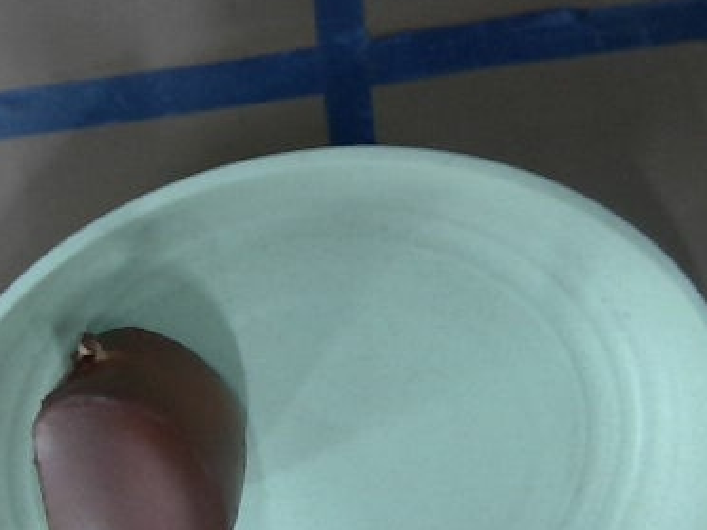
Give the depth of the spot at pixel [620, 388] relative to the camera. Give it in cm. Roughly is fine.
Estimated at 23 centimeters.
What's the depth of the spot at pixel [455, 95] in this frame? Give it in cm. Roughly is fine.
Somewhere near 19 centimeters.
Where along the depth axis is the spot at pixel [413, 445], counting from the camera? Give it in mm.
Somewhere near 228 millimeters.
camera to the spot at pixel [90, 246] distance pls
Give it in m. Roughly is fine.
Maybe 0.17 meters.
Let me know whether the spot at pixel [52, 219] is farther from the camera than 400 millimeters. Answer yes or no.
no
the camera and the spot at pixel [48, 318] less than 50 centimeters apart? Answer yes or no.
yes
